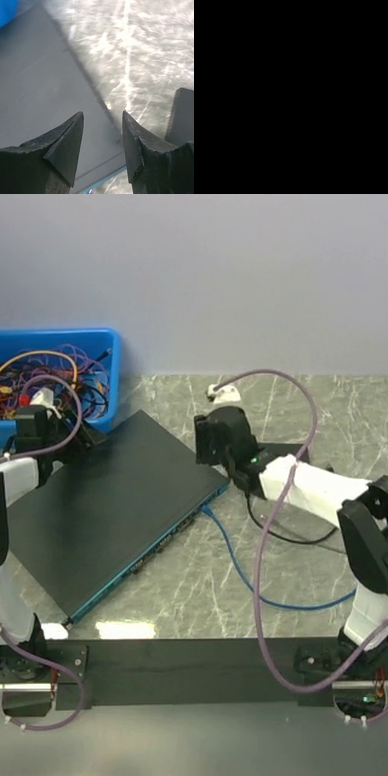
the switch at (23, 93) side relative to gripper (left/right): left
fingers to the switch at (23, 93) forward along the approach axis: 7.4 cm
